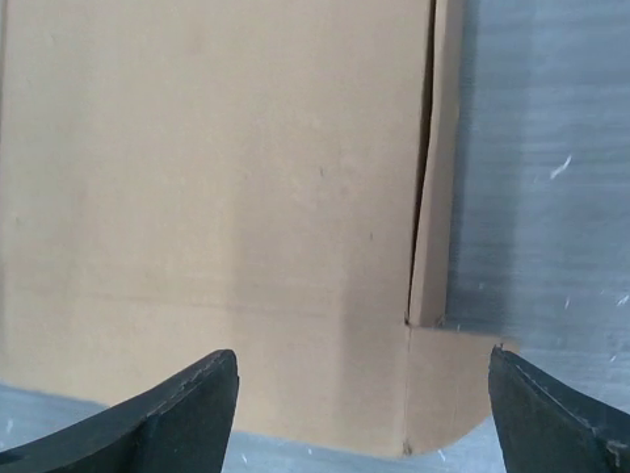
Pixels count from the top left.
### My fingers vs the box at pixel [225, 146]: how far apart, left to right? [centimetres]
left 6.5 cm

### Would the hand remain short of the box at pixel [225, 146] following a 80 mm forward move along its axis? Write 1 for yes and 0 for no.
1

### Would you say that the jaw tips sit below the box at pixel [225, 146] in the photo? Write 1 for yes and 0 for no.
1

